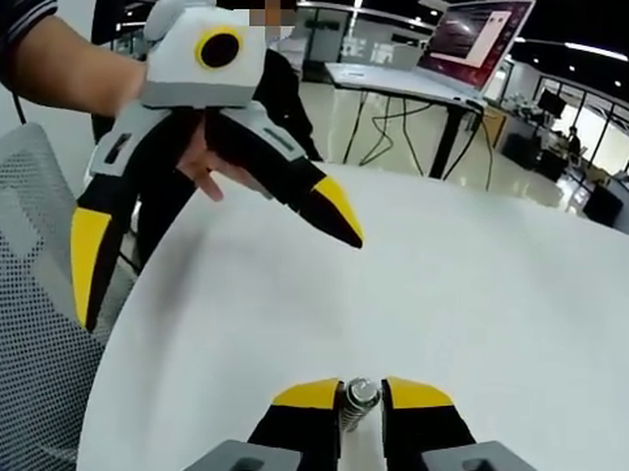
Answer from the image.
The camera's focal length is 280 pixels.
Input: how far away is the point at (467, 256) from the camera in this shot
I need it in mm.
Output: Somewhere near 272 mm.
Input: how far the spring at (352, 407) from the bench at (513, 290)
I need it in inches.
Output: Around 9.1 in, point to point.
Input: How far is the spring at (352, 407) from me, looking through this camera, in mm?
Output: Approximately 107 mm.
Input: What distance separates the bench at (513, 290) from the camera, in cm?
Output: Approximately 23.3 cm.
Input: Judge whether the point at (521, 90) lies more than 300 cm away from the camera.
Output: yes
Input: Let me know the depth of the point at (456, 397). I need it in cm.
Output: Depth: 14.4 cm.
